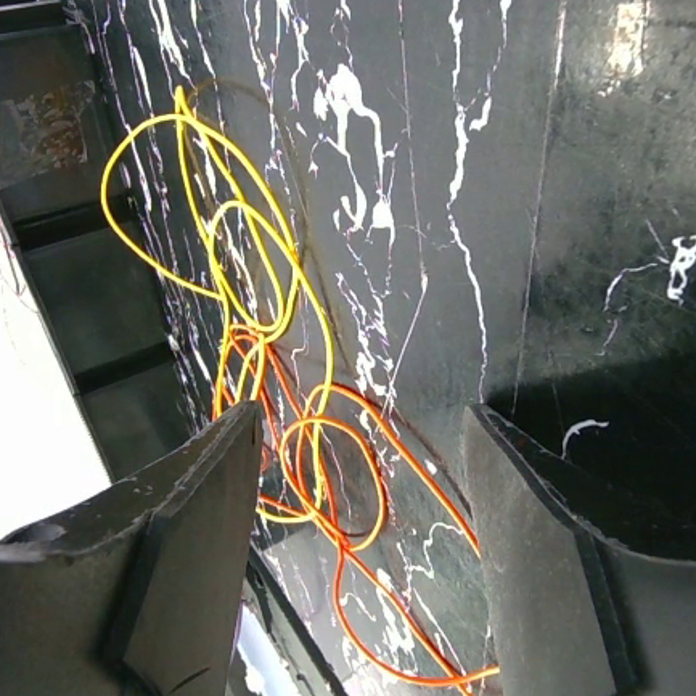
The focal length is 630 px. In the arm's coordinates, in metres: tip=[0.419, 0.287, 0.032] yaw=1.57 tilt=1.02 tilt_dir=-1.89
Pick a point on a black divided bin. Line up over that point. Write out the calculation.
Black divided bin: at (12, 58)
Going straight down, the gripper lands at: (438, 377)
Gap right in the picture ≈ -0.314 m
Gap up in the picture ≈ 0.032 m
Picture right, in the arm's axes = (cos(yaw), sin(yaw)) = (cos(1.57), sin(1.57)) = (0.001, 1.000)
Picture up, in the arm's axes = (-sin(yaw), cos(yaw)) = (-1.000, 0.001)
Move = gap right · picture right + gap up · picture up = -0.314 · (0.001, 1.000) + 0.032 · (-1.000, 0.001) = (-0.032, -0.314) m
Goal = tip + move = (0.419, 0.287) + (-0.032, -0.314) = (0.387, -0.027) m
Distance to move = √((-0.032)² + (-0.314)²) = 0.316 m
Lined up before the move (within 0.02 m)? 0.316 ≥ 0.02, so no
